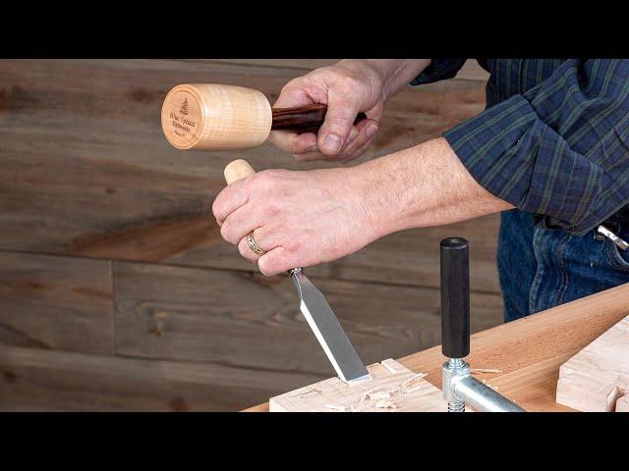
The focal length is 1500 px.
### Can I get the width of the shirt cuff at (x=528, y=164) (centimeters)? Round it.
9 cm

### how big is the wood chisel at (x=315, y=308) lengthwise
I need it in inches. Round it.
10 in

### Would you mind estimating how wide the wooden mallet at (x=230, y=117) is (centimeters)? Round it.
7 cm

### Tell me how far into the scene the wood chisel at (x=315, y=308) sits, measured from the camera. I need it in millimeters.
1554 mm

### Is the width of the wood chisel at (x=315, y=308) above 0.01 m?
yes

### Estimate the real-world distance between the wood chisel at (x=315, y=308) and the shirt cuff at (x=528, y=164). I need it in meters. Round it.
0.26 m

